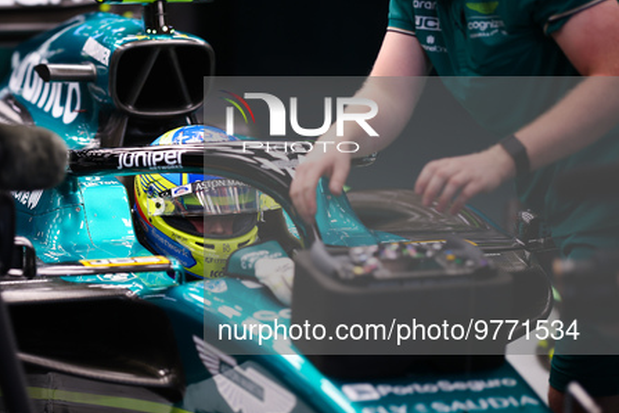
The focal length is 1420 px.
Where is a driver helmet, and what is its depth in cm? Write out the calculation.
Pixel: (195, 209)
Edge pixels: (165, 133), (222, 275)
Size in pixels = sqrt((222 - 165)**2 + (275 - 133)**2) = 153 px
Actual size ~ 31.7 cm
Distance from the camera = focal length * actual size / size in pixels = 1420 * 31.7 / 153 = 294.2 cm
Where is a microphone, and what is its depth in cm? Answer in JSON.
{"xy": [4, 157], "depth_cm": 202.0}
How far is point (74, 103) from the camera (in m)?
3.447
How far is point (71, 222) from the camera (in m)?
3.063
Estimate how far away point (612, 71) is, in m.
2.364
